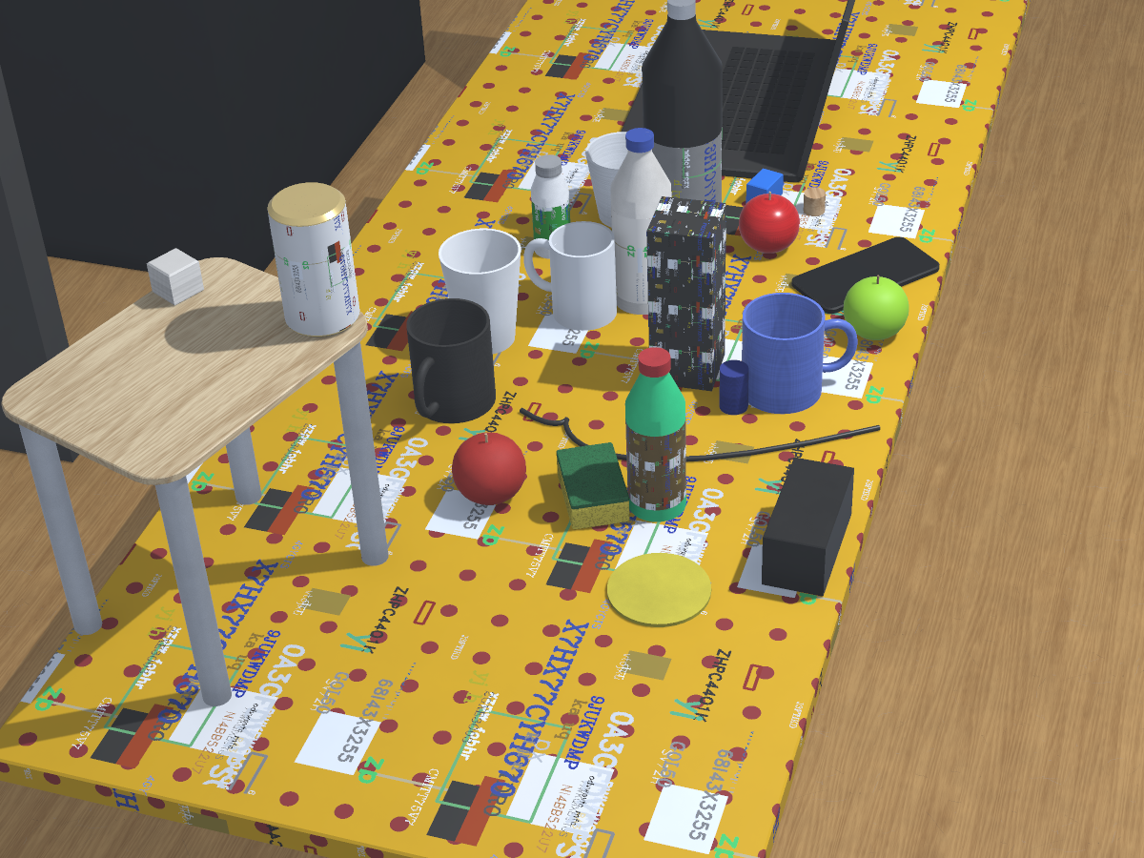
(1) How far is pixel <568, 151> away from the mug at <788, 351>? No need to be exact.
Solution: about 0.6 m
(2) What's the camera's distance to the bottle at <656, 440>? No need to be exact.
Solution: about 1.9 m
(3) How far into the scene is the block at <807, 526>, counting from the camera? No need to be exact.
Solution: about 1.8 m
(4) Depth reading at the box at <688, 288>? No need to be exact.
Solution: about 2.0 m
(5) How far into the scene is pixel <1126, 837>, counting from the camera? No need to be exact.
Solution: about 2.5 m
